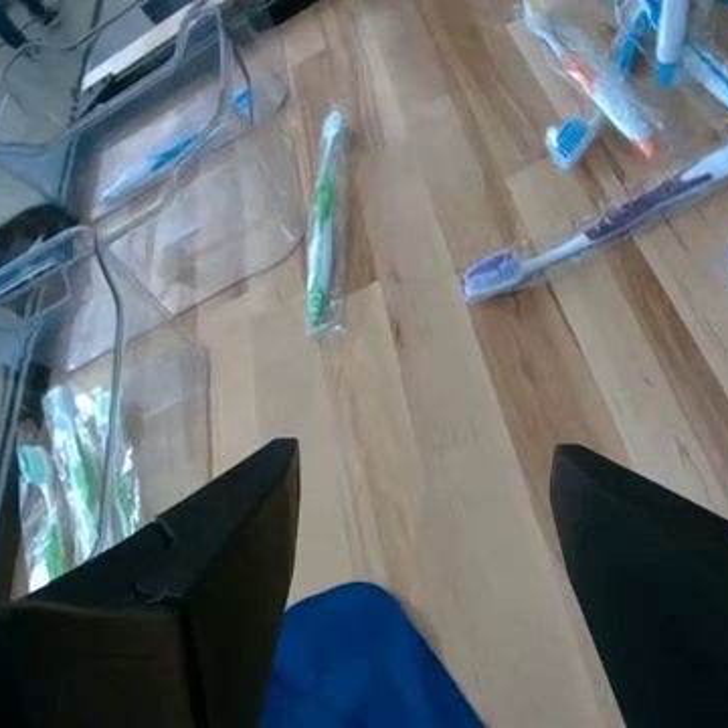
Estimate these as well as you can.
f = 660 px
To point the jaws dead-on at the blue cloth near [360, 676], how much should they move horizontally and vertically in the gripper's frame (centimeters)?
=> left: 1.5 centimeters; down: 15.4 centimeters
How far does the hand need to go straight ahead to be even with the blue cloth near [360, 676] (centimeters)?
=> 11.2 centimeters
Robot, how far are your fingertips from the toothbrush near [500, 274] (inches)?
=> 9.6 inches
